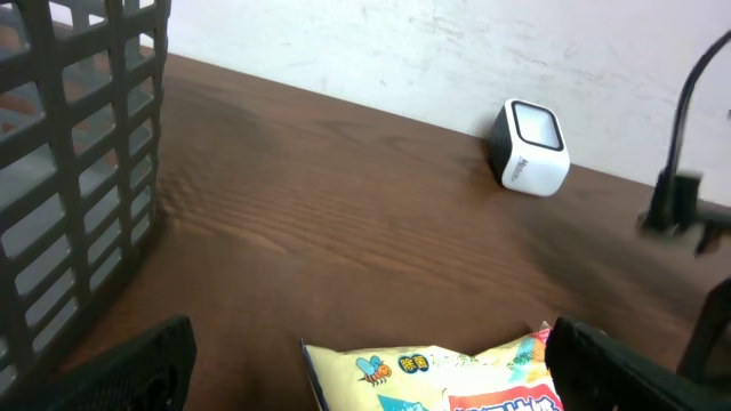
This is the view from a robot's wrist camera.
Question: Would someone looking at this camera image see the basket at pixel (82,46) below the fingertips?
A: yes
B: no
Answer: B

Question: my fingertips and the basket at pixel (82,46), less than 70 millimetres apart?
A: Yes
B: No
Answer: B

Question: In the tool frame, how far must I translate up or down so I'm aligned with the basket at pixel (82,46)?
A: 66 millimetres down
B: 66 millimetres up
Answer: B

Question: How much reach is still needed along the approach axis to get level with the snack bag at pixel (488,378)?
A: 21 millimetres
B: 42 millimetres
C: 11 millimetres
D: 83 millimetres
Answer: D

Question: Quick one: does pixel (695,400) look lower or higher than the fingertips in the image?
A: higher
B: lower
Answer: B

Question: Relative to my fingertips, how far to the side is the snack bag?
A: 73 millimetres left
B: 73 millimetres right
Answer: B

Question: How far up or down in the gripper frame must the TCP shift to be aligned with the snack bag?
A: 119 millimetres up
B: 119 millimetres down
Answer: B

